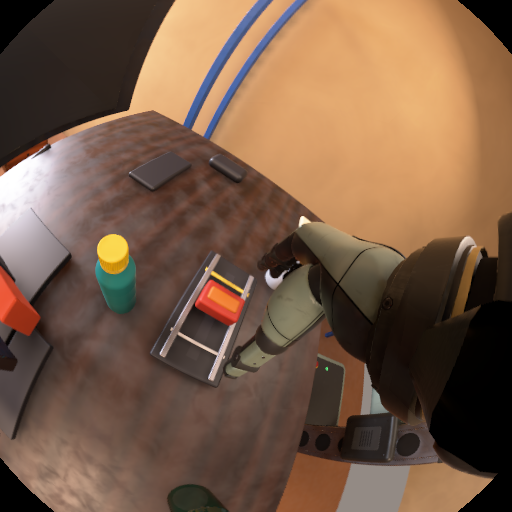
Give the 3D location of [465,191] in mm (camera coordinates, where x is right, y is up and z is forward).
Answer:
(1138, 350, 581)

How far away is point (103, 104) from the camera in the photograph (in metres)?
0.130

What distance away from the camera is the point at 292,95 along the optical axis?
2.098ft

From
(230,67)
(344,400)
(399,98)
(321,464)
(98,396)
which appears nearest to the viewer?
(98,396)

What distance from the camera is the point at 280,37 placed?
448 mm

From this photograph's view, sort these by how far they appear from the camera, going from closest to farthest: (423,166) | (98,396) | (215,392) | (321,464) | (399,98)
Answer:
(98,396)
(215,392)
(399,98)
(423,166)
(321,464)

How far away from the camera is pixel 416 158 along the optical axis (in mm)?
625

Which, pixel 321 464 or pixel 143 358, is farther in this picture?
pixel 321 464

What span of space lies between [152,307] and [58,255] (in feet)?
0.493

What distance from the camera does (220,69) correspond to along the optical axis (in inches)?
16.83

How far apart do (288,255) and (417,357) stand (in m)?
0.138

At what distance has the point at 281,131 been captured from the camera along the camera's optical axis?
2.530 ft

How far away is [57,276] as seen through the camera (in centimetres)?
15.7

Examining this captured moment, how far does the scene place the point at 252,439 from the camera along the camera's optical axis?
7.06 inches

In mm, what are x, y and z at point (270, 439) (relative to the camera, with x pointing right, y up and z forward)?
(20, -256, 188)

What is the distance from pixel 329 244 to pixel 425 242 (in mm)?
1271

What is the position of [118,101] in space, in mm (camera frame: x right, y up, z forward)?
(-176, 198, 150)

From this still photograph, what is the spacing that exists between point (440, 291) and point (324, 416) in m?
1.128

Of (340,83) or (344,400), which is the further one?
(344,400)

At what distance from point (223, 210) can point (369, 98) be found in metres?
0.807

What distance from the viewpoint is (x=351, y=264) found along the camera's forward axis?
0.222 ft

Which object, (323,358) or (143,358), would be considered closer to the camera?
(143,358)

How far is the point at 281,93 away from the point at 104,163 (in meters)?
0.761
